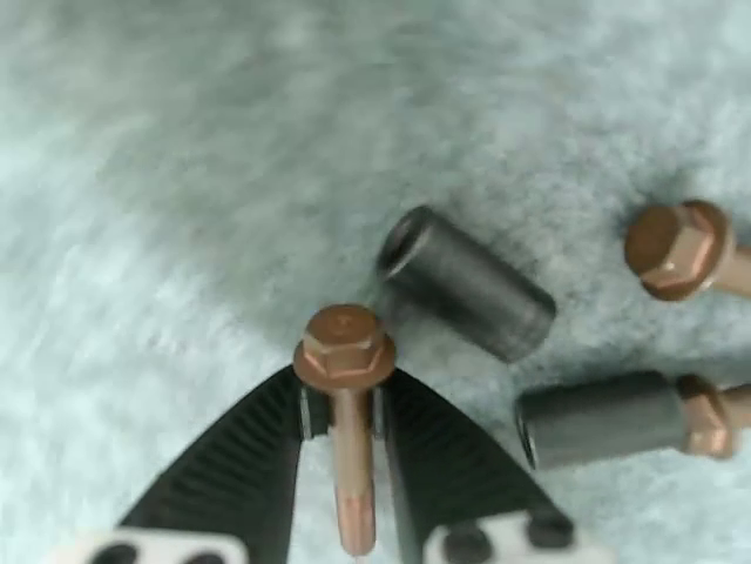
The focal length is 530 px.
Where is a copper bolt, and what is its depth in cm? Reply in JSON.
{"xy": [682, 249], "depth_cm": 10.1}
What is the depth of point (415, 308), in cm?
12.2
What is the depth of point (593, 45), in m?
0.10
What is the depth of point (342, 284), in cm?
12.0
